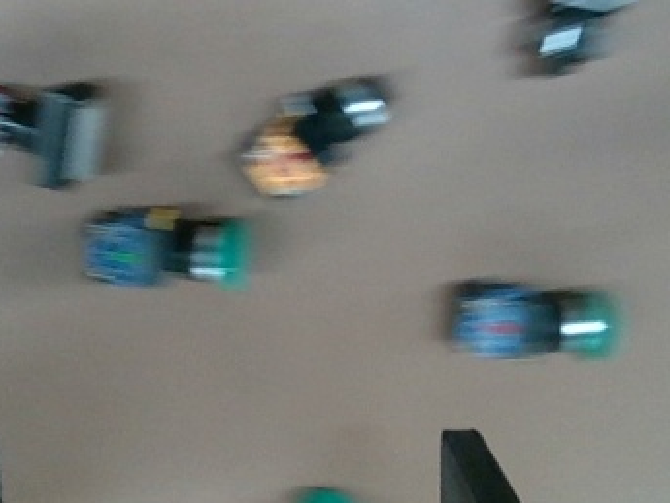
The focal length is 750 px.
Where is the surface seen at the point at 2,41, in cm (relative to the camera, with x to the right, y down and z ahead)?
(-16.7, -10.5, 35.6)

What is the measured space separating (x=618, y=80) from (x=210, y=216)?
0.735 feet

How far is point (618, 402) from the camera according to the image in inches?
18.53

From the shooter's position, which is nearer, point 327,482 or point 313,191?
point 313,191

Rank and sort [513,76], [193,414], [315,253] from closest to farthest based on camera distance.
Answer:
[513,76] < [315,253] < [193,414]

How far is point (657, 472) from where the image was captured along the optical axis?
494mm

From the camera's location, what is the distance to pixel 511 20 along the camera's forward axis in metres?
0.373

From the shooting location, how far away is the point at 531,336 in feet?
1.353

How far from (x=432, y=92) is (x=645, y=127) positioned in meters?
0.115

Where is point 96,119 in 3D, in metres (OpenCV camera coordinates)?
(-0.119, -0.066, 0.362)

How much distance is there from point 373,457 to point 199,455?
105 millimetres

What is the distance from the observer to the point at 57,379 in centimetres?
43.4

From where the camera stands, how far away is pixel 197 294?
0.420m

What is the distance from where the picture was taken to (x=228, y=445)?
46.1 centimetres

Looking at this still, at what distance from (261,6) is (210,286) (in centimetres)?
15.5

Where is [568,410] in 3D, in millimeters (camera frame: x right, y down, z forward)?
(137, 93, 470)

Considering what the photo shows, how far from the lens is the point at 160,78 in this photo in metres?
0.370

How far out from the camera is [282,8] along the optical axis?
36.2cm

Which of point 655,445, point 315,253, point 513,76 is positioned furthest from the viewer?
point 655,445

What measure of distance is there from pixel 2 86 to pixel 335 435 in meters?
0.275

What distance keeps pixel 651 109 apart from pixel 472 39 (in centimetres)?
10.3

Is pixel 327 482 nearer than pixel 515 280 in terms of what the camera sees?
No

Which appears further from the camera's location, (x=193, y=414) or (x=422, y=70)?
(x=193, y=414)
